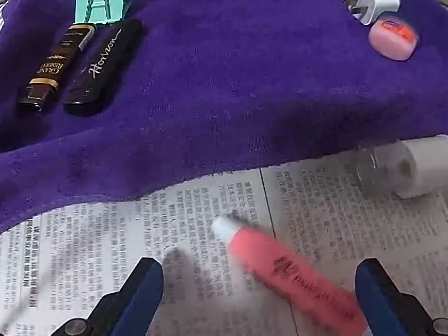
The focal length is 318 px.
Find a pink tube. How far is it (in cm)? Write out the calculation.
Location: (296, 281)
Edge pixels: (276, 293), (303, 257)
Size in the image = sqrt((303 - 276)^2 + (293 - 257)^2) = 45 px
Physical size: about 1.8 cm
Depth = focal length * physical size / size in the image = 318 * 1.8 / 45 = 12.7 cm
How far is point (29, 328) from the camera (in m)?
0.101
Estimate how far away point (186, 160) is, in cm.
13.0
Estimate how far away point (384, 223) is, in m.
0.143
